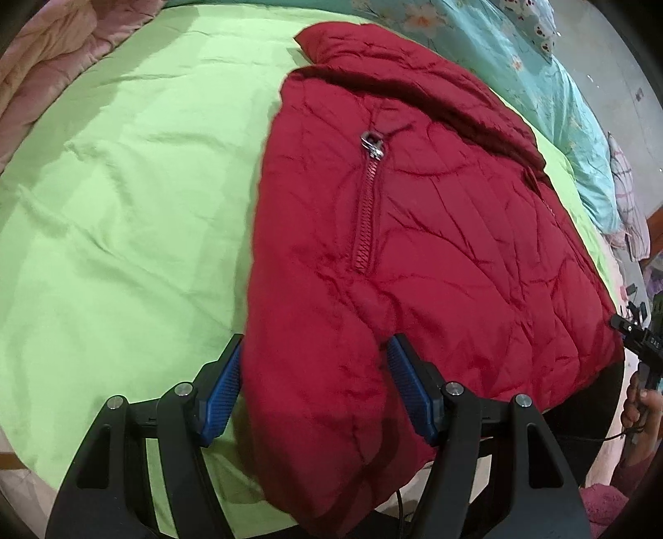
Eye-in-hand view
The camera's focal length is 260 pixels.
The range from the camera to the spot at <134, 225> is 13.4 centimeters.
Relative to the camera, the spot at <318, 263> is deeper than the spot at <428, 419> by 5.6 centimeters.
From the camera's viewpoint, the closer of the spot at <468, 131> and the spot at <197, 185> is the spot at <197, 185>.
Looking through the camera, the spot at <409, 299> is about 12.6 centimeters away.
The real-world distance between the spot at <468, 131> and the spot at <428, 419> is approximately 34.9 centimeters.
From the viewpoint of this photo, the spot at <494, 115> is 25.8 centimeters away.
